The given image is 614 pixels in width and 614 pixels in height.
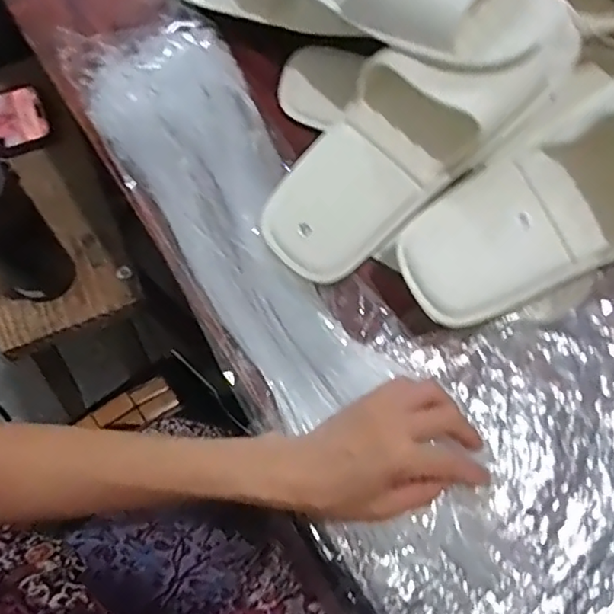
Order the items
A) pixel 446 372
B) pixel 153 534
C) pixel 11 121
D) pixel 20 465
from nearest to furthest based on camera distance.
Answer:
1. pixel 20 465
2. pixel 446 372
3. pixel 153 534
4. pixel 11 121

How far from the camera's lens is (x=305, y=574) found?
51.9cm

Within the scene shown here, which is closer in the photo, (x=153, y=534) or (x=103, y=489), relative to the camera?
(x=103, y=489)

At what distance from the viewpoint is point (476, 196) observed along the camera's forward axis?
17.20 inches

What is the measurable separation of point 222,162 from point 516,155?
0.233 meters

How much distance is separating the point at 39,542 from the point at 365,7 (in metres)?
0.437

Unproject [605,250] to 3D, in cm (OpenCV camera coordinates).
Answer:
(21.3, -4.0, 42.3)

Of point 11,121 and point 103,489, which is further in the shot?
point 11,121

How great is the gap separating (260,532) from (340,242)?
0.274 meters

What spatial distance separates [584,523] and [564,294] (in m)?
0.173

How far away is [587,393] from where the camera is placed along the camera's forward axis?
1.486 ft

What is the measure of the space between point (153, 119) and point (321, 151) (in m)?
0.143

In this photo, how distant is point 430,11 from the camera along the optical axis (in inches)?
16.30

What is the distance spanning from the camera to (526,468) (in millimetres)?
434

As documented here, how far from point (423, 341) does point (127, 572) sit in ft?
0.935

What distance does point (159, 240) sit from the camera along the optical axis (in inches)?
19.24

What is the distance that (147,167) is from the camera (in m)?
0.501

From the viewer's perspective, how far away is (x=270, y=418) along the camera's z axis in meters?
0.447

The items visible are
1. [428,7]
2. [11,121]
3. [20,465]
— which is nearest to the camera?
[20,465]

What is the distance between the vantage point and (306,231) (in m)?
0.468

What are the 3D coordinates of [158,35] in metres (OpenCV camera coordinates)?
(-0.123, -0.226, 0.530)

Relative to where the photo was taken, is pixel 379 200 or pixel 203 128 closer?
pixel 379 200

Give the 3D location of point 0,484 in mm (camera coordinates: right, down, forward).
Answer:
(-182, 106, 363)
